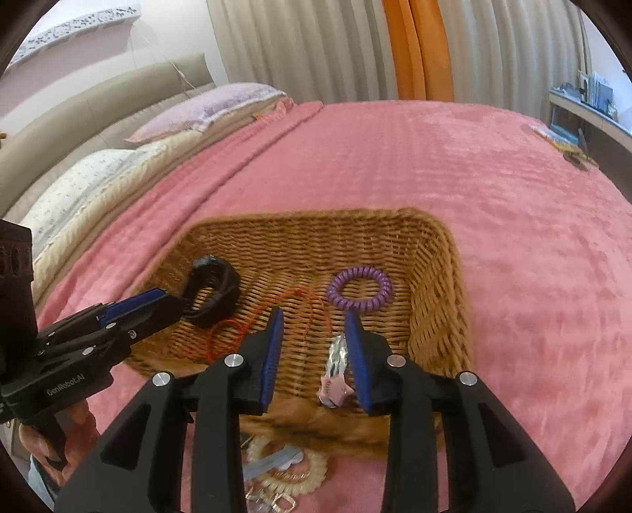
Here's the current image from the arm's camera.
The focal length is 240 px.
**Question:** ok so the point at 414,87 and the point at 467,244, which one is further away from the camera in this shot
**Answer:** The point at 414,87

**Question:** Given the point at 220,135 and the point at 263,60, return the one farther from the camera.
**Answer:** The point at 263,60

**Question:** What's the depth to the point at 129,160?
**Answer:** 484 millimetres

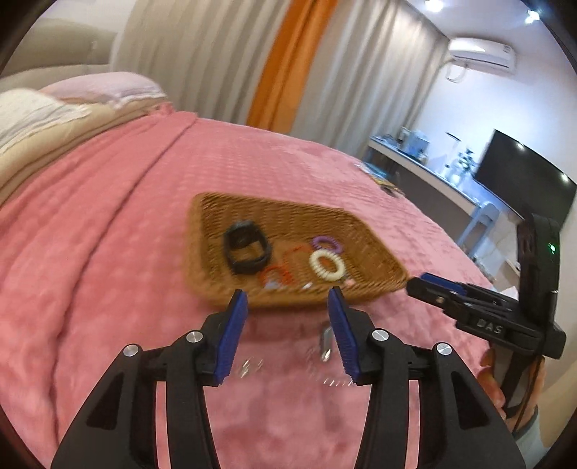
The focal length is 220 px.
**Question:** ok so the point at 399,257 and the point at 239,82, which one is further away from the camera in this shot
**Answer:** The point at 239,82

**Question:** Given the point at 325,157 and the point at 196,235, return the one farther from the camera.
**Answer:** The point at 325,157

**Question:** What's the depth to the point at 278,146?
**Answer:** 960 millimetres

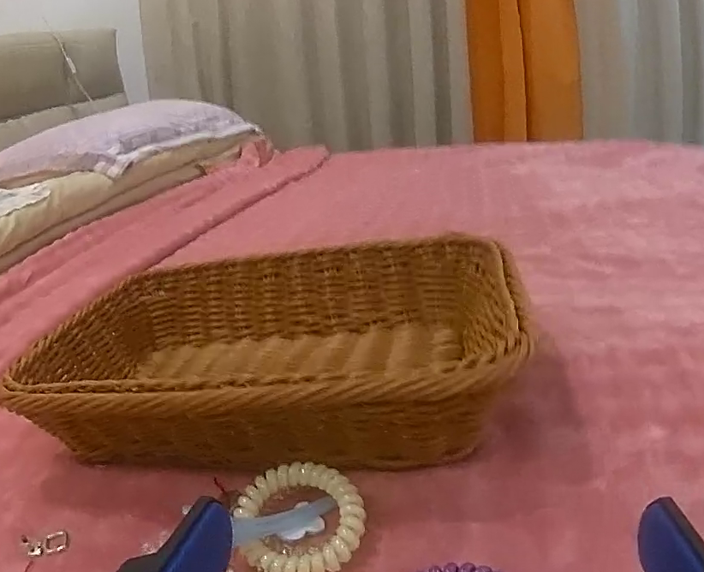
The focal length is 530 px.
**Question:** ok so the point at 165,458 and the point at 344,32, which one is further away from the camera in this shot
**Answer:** The point at 344,32

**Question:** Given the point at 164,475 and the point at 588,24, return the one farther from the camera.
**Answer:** The point at 588,24

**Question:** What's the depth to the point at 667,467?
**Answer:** 190 millimetres

